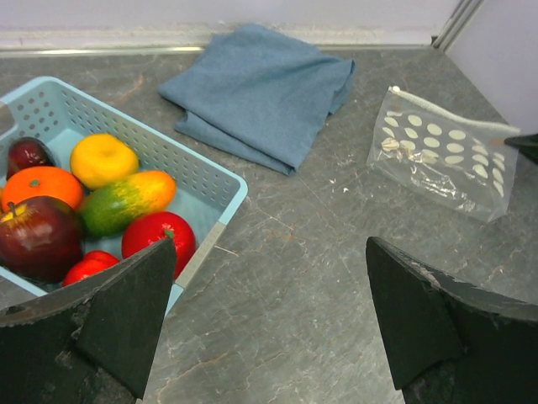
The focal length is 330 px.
In standard pixel coordinates, does the dark red apple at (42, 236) have a larger x-coordinate than the red fruit at (152, 227)? No.
Approaching the dark red apple to sweep it over to the red fruit at (152, 227): come at it from the left or right, in camera terms? Left.
